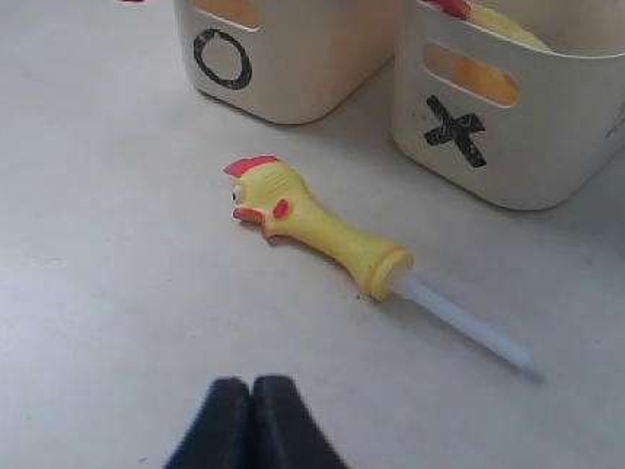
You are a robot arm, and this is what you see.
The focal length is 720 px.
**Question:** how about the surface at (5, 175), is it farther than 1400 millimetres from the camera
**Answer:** no

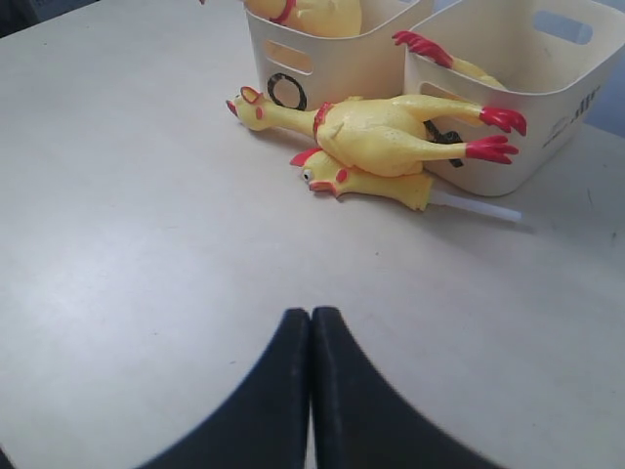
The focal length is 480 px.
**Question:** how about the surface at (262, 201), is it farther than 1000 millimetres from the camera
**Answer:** no

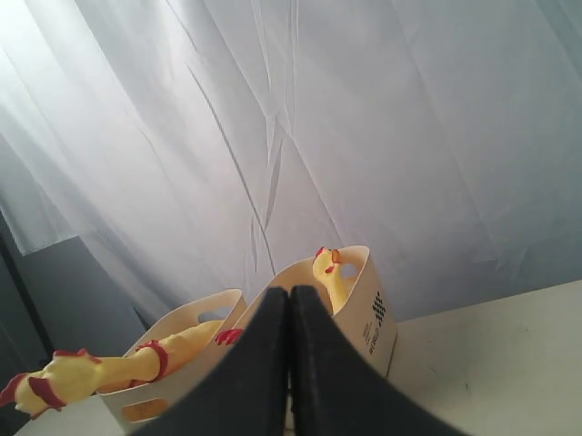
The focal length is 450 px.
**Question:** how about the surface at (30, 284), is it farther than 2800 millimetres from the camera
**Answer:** no

